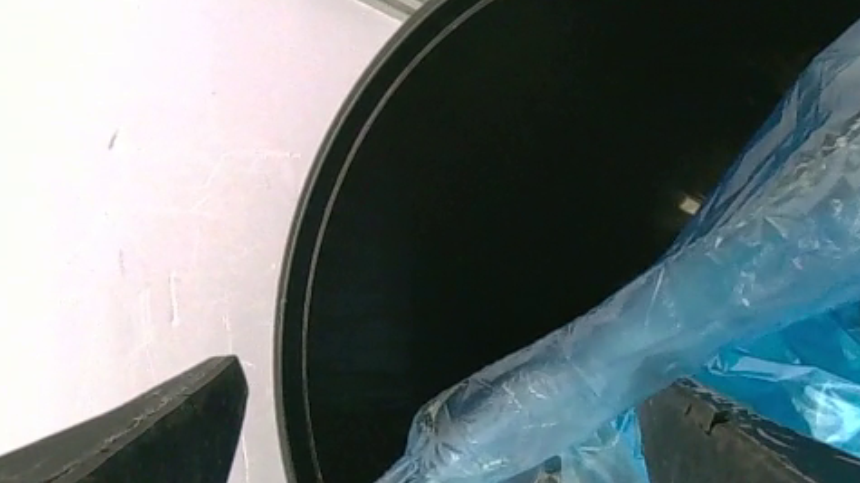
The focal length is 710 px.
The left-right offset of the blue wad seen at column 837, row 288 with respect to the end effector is 2.6in right.
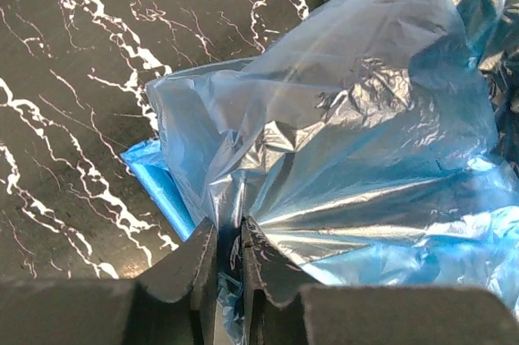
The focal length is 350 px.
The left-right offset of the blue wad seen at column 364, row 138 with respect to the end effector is 2.1in right.
